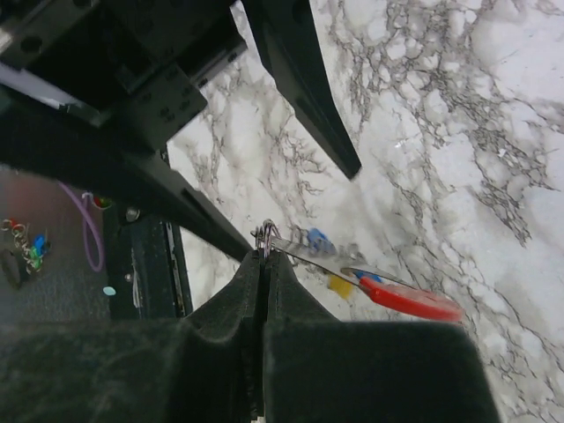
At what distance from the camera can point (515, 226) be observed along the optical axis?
12.27 inches

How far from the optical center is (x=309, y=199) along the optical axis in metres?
0.414

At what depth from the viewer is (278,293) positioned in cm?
9.5

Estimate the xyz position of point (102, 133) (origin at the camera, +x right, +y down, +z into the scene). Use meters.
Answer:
(-0.063, -0.028, 0.119)

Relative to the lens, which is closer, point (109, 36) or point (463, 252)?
point (109, 36)

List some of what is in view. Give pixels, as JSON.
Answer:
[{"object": "keyring", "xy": [267, 234]}]

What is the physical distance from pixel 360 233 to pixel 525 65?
233 mm

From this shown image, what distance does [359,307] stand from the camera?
35.8 centimetres

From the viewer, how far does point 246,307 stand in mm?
86

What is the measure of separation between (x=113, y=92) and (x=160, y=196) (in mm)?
46

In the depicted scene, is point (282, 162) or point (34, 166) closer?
point (34, 166)

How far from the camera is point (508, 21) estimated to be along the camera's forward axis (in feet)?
1.168

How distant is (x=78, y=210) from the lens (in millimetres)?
619

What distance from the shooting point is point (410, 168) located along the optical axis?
367 millimetres

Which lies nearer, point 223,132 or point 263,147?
point 263,147

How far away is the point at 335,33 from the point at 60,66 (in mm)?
410

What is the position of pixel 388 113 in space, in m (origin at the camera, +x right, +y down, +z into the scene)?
(0.118, -0.115, 0.394)

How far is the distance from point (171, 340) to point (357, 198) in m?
0.361
